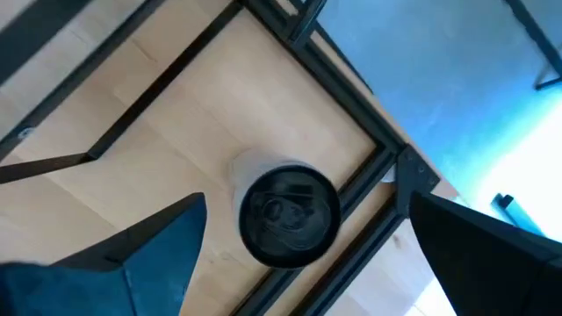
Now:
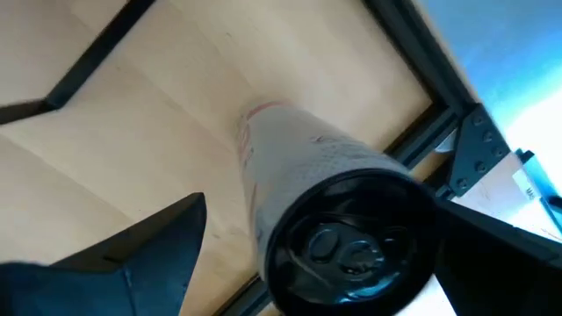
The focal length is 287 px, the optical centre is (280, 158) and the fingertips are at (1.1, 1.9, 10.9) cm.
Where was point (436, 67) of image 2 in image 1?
[371, 118]
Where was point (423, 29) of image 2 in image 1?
[355, 90]
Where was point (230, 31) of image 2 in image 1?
[219, 101]
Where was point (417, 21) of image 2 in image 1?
[349, 84]
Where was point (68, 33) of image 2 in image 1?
[107, 111]
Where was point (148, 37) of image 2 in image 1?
[164, 107]
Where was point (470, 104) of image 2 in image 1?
[401, 144]
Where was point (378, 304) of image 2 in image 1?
[311, 253]
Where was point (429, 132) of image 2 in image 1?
[374, 167]
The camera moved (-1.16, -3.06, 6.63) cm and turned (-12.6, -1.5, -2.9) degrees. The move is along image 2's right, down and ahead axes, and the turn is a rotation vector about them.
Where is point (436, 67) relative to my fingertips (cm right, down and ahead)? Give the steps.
Match in image 1: (371, 118)
Lens distortion: small
Corrected for the turn = (371, 118) rotated by (12.6, 1.5, 2.9) degrees = (388, 55)
Shift in x = 388 - 436 = -48 px
Pixels from centre = 388 - 280 = 108 px
Depth = (focal length · move right - pixels from centre · move ahead) / shift = (287 · (-1.16) - 108 · 6.63) / (-48) = (-332.92 - 716.04) / (-48) = -1048.96 / (-48) = 21.9 cm
Right of the camera ≈ 12.1 cm
Down from the camera ≈ -7.1 cm
Offset = (right, down, depth) - fingertips = (12.1, -7.1, 21.9) - (1.1, 1.9, 10.9) = (11.0, -9.0, 11.0) cm
Would the fingertips close on that exact spot? no
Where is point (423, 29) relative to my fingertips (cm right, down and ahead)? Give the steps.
Match in image 1: (355, 90)
Lens distortion: small
Corrected for the turn = (355, 90) rotated by (12.6, 1.5, 2.9) degrees = (375, 22)
Shift in x = 375 - 423 = -48 px
Pixels from centre = 375 - 280 = 95 px
Depth = (focal length · move right - pixels from centre · move ahead) / shift = (287 · (-1.16) - 95 · 6.63) / (-48) = (-332.92 - 629.85) / (-48) = -962.77 / (-48) = 20.1 cm
Right of the camera ≈ 10.2 cm
Down from the camera ≈ -9.2 cm
Offset = (right, down, depth) - fingertips = (10.2, -9.2, 20.1) - (1.1, 1.9, 10.9) = (9.1, -11.1, 9.2) cm
Would the fingertips close on that exact spot? no
